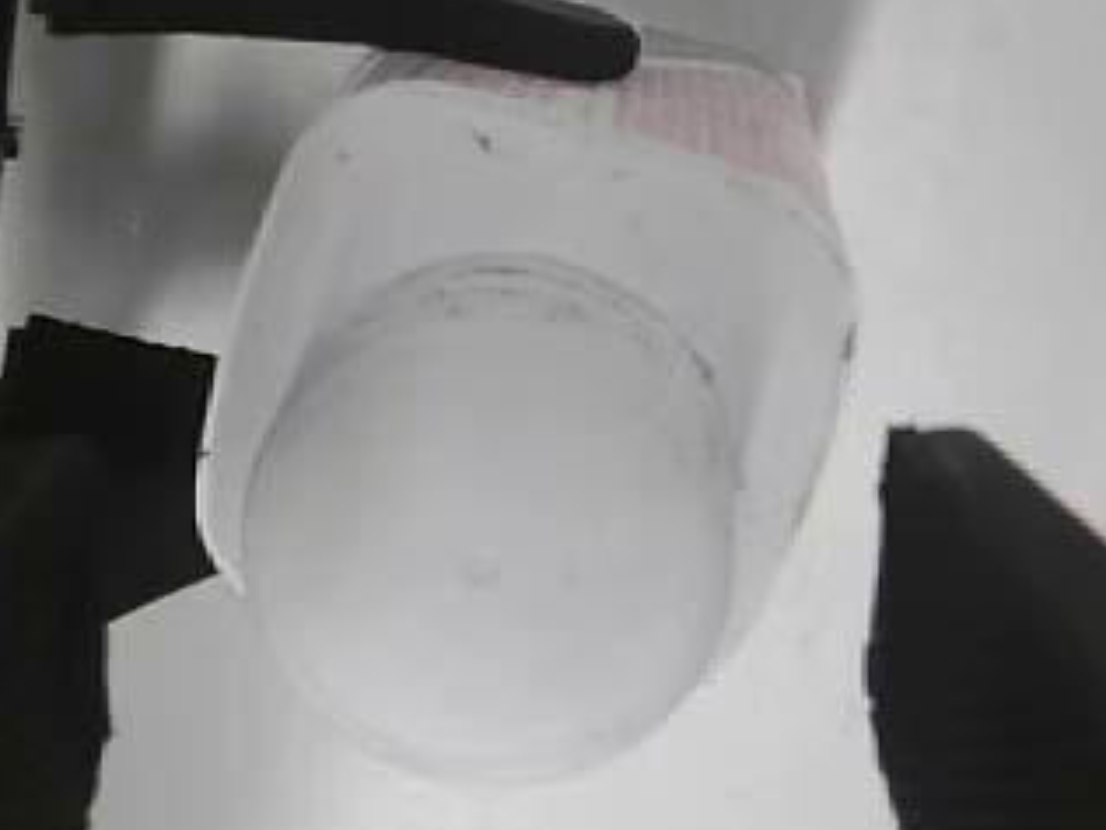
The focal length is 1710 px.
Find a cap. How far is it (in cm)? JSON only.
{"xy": [484, 555], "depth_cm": 13.2}
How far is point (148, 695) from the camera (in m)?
0.287
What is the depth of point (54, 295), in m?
0.269
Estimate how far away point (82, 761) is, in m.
0.115
